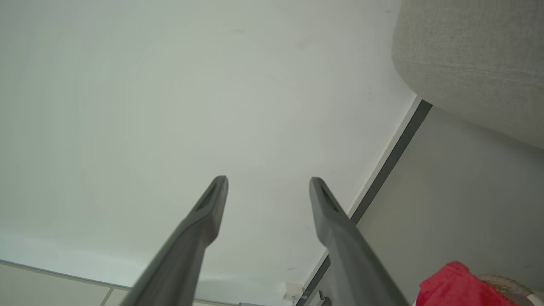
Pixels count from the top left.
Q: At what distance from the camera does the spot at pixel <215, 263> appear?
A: 97 centimeters
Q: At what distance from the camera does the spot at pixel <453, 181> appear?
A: 51 centimeters
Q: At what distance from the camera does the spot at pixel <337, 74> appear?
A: 57 centimeters
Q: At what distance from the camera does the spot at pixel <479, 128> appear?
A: 48 centimeters
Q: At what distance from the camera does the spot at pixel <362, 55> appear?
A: 55 centimeters
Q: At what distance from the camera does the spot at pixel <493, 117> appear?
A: 22 centimeters
